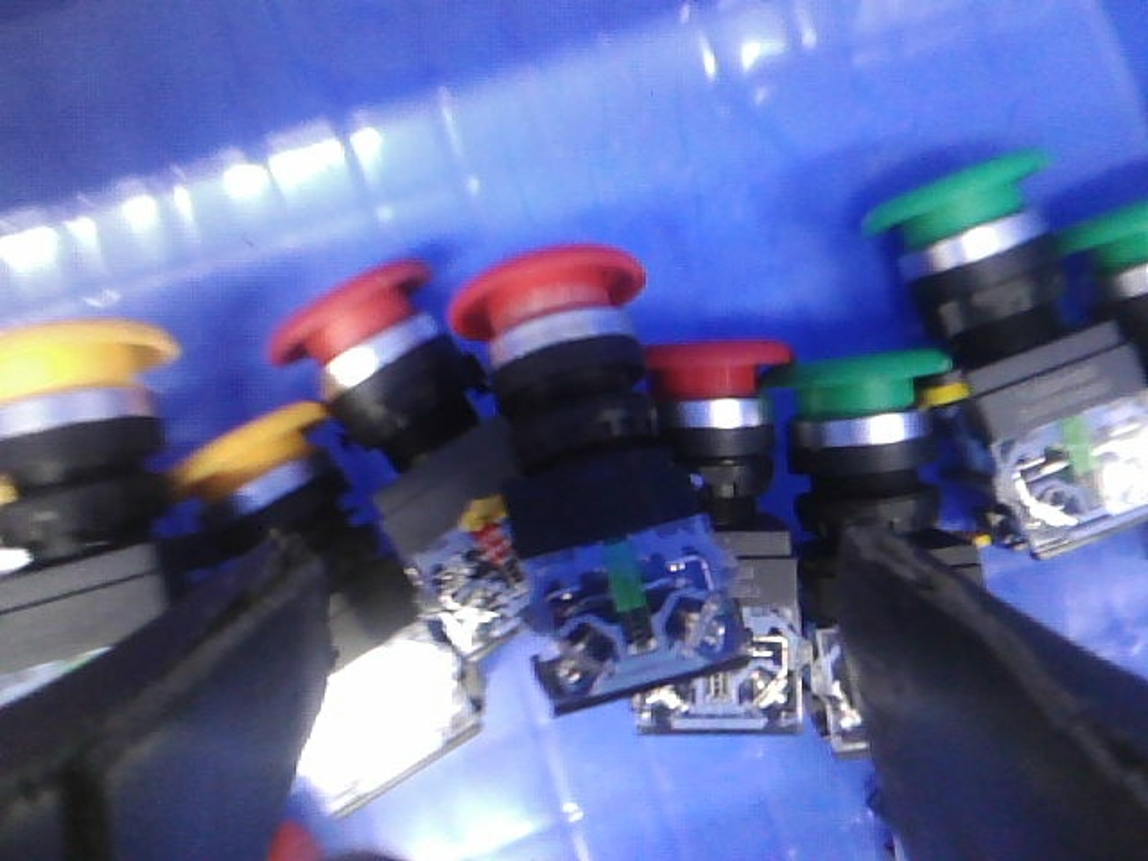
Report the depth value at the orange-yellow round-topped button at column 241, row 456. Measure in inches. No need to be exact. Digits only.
7

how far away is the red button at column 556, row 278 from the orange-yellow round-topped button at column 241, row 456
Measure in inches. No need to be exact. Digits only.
3

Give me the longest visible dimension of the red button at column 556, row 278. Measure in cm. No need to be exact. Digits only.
4

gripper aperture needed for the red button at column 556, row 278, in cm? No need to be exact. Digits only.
1

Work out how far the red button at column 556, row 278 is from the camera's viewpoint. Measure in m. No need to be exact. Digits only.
0.16

